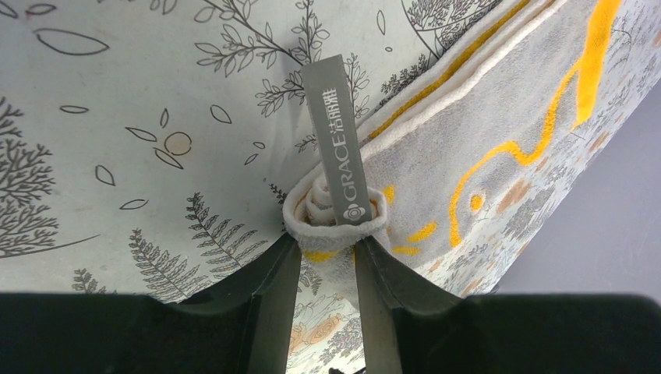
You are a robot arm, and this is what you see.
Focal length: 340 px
Give me the side offset to the towel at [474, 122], measured from the fingertips. No need to be exact. Don't use digits.
right: seventy-one millimetres
Along the approach axis, how far is the towel ahead of the jaws? No need to be exact. Don't use digits.
forty-eight millimetres
Is the grey label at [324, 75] within a radius of 100 millimetres around the gripper fingertips? Yes or no?
yes
